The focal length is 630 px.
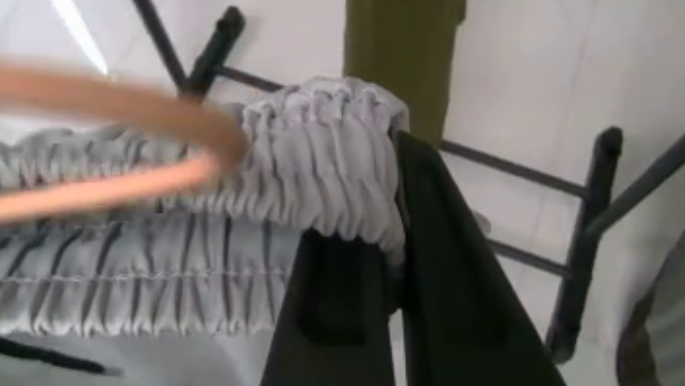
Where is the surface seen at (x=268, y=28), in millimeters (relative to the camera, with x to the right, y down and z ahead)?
(-145, -322, 1209)

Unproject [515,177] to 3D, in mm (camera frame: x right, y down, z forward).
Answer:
(294, -27, 1081)

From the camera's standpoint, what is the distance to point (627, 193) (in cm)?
84.7

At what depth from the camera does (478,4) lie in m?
1.21

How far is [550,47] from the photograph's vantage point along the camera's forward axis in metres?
1.18

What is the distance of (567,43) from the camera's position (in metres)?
1.18

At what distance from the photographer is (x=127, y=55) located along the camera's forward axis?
118.5 cm

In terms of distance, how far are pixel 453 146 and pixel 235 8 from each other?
486 mm

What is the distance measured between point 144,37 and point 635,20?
0.94 meters

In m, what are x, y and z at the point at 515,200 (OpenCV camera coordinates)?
(0.289, 0.012, 1.067)

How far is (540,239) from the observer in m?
1.04

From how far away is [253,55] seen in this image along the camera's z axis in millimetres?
1188

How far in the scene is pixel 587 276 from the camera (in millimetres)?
998

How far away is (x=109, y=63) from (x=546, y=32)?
835mm

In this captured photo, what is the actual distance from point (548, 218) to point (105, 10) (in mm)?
924

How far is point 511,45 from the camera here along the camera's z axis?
118.2 cm
